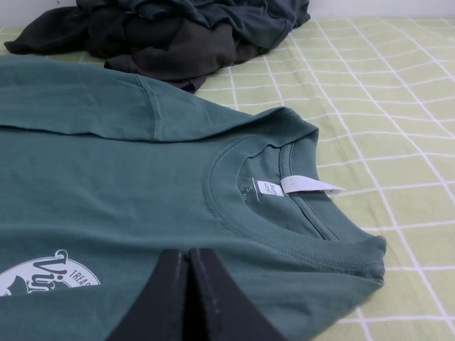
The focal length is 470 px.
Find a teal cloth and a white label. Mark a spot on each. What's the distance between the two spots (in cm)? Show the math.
Teal cloth: pixel (28, 168), depth ≈ 41.4 cm
White label: pixel (294, 182), depth ≈ 38.7 cm
Difference in the image plane ≈ 22.5 cm
Depth difference = 41.4 - 38.7 = 2.7 cm
Straight-line distance = √(difference in the image plane² + depth difference²) = √(22.5² + 2.7²) = 22.7 cm
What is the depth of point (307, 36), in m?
0.665
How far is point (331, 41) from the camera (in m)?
0.647
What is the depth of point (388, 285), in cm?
29.9
